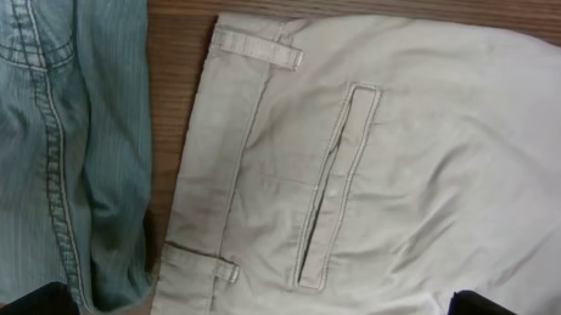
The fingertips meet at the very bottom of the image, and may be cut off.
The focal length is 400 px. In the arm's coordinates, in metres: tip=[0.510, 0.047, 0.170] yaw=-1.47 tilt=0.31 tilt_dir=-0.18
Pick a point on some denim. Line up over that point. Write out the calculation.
Denim: pixel (10, 105)
Spot straight below the gripper: (237, 175)
Offset right in the picture ≈ -0.128 m
Offset up in the picture ≈ 0.045 m
Picture right, in the arm's axes = (cos(yaw), sin(yaw)) = (cos(-1.47), sin(-1.47)) = (0.101, -0.995)
Picture up, in the arm's axes = (-sin(yaw), cos(yaw)) = (0.995, 0.101)
Move = offset right × picture right + offset up × picture up = -0.128 × (0.101, -0.995) + 0.045 × (0.995, 0.101) = (0.032, 0.132) m
Target = tip + move = (0.510, 0.047) + (0.032, 0.132) = (0.542, 0.179) m
Distance to move = √(0.032² + 0.132²) = 0.136 m
Lined up already (within 0.02 m)? 0.136 ≥ 0.02, so no
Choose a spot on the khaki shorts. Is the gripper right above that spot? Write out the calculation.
Khaki shorts: pixel (415, 158)
Spot straight below the gripper: (237, 175)
Offset right in the picture ≈ 0.124 m
Offset up in the picture ≈ 0.012 m
Picture right, in the arm's axes = (cos(yaw), sin(yaw)) = (cos(-1.47), sin(-1.47)) = (0.101, -0.995)
Picture up, in the arm's axes = (-sin(yaw), cos(yaw)) = (0.995, 0.101)
Move = offset right × picture right + offset up × picture up = 0.124 × (0.101, -0.995) + 0.012 × (0.995, 0.101) = (0.024, -0.122) m
Target = tip + move = (0.510, 0.047) + (0.024, -0.122) = (0.534, -0.075) m
Distance to move = √(0.024² + (-0.122)²) = 0.124 m
Lined up (within 0.02 m)? 0.124 ≥ 0.02, so no
